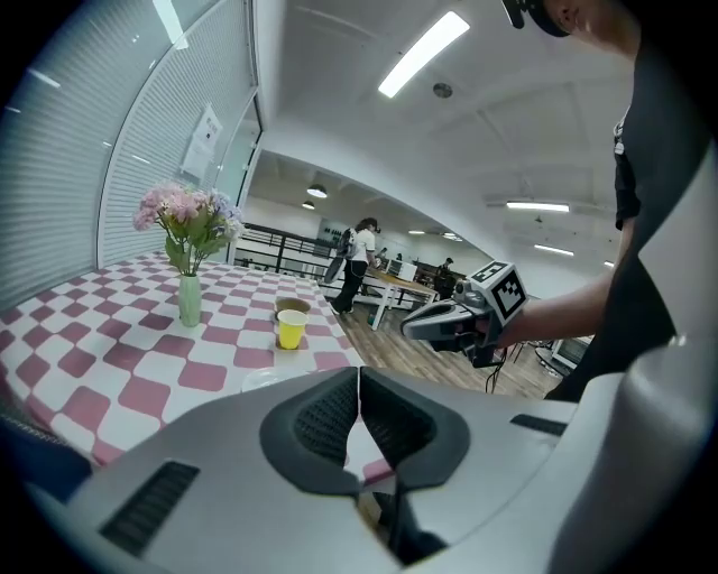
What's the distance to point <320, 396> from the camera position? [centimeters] Around 7.1 centimeters.
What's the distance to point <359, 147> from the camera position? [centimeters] Around 244.3 centimeters.
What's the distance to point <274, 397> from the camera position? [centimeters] Around 6.4 centimeters.
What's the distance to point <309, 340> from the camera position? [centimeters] Around 45.3 centimeters.
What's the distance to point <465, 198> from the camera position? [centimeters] Around 349.8 centimeters.
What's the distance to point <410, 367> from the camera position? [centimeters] Around 191.8 centimeters.
